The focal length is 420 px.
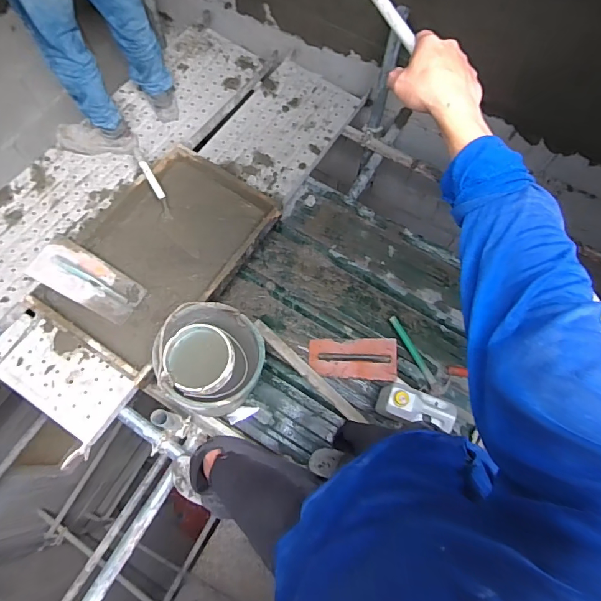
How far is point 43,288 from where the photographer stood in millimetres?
1376

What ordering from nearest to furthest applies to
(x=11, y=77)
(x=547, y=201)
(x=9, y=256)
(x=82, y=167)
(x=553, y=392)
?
(x=553, y=392) < (x=547, y=201) < (x=9, y=256) < (x=82, y=167) < (x=11, y=77)

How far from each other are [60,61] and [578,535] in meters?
1.685

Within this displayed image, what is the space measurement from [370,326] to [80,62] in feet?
4.361

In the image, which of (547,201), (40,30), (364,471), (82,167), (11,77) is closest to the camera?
(547,201)

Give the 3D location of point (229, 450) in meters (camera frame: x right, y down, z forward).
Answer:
(-0.144, 0.307, 0.851)

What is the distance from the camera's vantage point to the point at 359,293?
1.650m

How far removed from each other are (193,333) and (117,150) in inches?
32.95

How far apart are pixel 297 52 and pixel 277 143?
0.664 meters

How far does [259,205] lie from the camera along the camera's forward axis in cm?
154.7

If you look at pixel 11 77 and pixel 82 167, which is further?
pixel 11 77

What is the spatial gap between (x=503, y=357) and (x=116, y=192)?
1603 mm

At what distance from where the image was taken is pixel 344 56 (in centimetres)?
196.8

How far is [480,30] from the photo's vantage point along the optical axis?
1.556 metres

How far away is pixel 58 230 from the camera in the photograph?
152.8cm

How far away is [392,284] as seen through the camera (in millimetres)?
1679

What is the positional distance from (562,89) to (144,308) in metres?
1.771

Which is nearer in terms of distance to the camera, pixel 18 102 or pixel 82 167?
pixel 82 167

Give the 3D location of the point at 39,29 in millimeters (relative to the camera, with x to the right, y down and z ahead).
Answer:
(-766, -795, 1222)

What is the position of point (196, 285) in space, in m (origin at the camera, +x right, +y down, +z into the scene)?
(-0.367, -0.052, 1.475)

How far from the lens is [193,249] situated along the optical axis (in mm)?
1529

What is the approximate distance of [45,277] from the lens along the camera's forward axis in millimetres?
1347

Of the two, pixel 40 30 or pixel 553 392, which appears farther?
pixel 40 30
